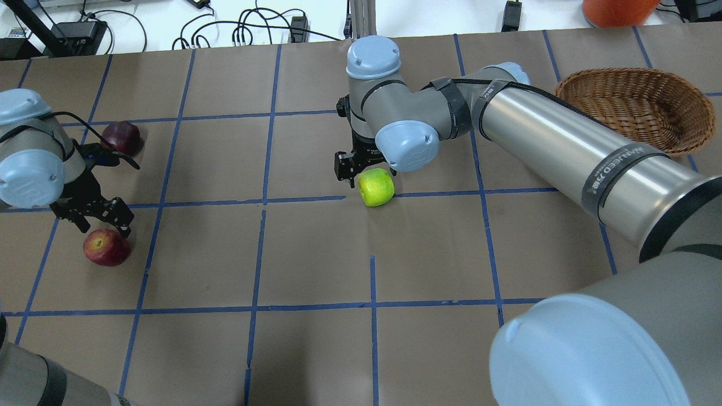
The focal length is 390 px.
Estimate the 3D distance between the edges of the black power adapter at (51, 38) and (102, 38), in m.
0.143
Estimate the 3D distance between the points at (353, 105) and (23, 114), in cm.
49.0
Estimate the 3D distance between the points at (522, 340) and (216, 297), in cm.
71.0
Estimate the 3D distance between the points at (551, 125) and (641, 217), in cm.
13.4
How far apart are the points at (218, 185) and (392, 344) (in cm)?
52.9
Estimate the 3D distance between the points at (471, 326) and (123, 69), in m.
1.116
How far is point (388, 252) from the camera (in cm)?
83.0
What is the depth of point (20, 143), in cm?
54.9
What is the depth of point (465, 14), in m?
1.210
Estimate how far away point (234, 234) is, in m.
0.865
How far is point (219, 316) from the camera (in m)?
0.796
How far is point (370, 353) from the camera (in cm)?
74.7
